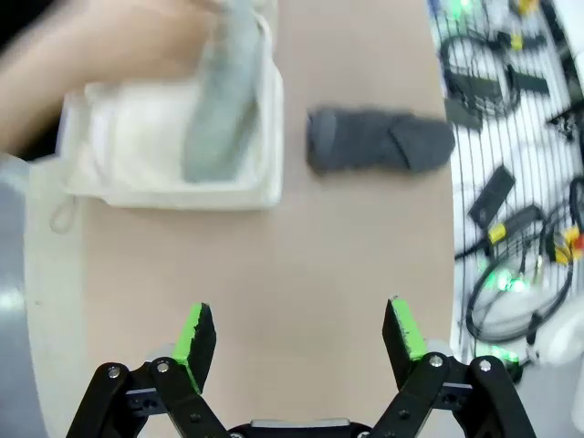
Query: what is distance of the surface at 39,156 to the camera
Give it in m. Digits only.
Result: 0.474
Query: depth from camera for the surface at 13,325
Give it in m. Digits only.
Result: 1.314
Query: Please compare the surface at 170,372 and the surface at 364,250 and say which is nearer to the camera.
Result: surface at 170,372
